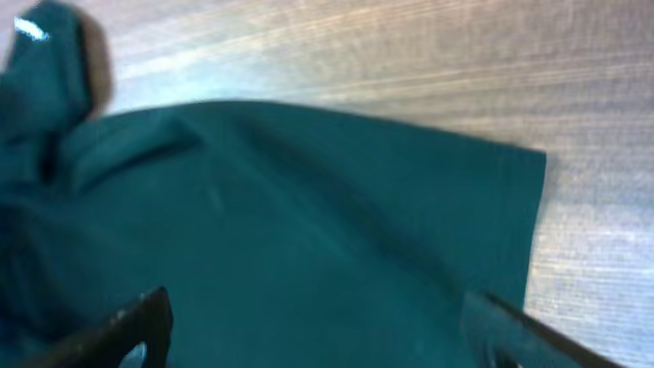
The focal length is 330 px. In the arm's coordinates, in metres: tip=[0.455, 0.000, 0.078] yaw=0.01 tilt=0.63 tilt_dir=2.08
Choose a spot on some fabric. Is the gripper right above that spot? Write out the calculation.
Fabric: at (317, 223)
Going straight down, the gripper lands at: (376, 266)
Offset right in the image ≈ -0.034 m
Offset up in the image ≈ 0.022 m
Image right, in the arm's axes = (cos(yaw), sin(yaw)) = (cos(0.01), sin(0.01)) = (1.000, 0.010)
Image up, in the arm's axes = (-sin(yaw), cos(yaw)) = (-0.010, 1.000)
Move = offset right · image right + offset up · image up = -0.034 · (1.000, 0.010) + 0.022 · (-0.010, 1.000) = (-0.034, 0.022) m
New position = tip + move = (0.455, 0.000) + (-0.034, 0.022) = (0.421, 0.022) m
Length of the move = √((-0.034)² + 0.022²) = 0.040 m
Lined up (within 0.02 m)? 0.040 ≥ 0.02, so no
